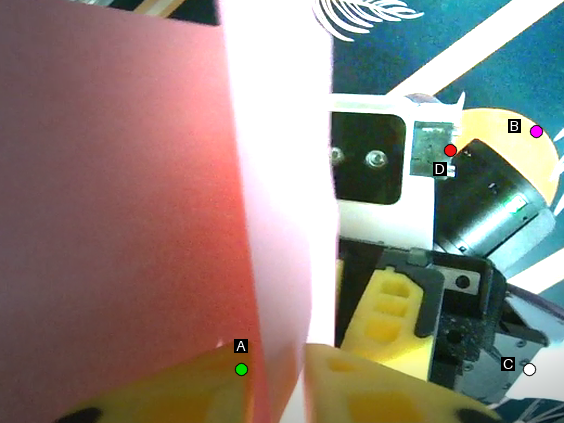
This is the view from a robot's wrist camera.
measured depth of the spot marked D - 172 mm
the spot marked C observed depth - 286 mm
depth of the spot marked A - 78 mm
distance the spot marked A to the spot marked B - 698 mm
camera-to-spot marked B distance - 641 mm
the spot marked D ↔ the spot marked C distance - 196 mm
